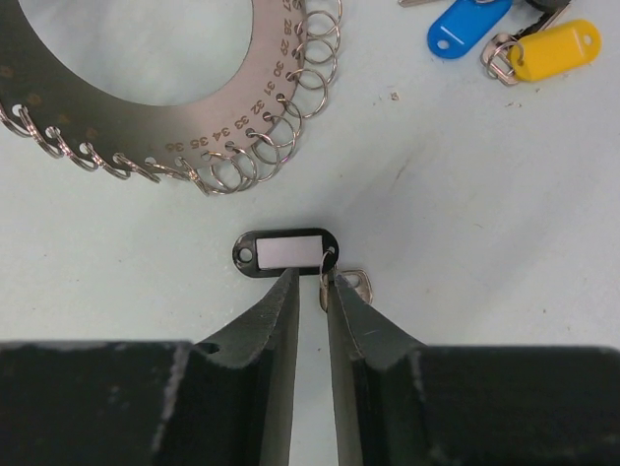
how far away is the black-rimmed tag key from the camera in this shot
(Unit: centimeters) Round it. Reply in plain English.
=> The camera is 18 cm from the black-rimmed tag key.
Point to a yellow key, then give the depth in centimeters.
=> (557, 50), 18 cm
